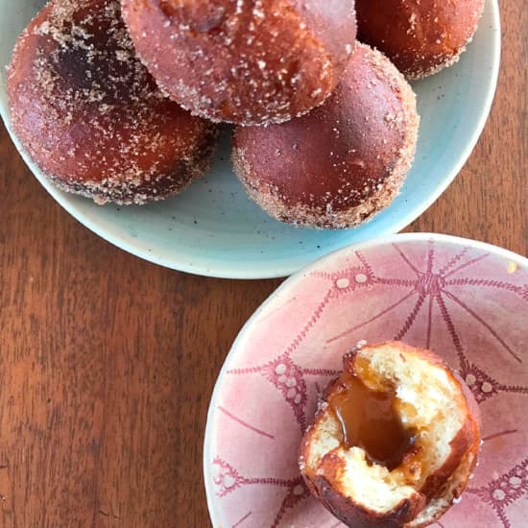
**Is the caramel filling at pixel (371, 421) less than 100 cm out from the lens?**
Yes

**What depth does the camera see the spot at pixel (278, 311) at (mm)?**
Depth: 393 mm.

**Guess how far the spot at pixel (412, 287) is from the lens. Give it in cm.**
Around 40.7 cm.

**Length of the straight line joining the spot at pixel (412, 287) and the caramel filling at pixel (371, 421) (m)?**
Looks like 0.055 m.

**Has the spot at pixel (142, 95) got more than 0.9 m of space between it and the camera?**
No

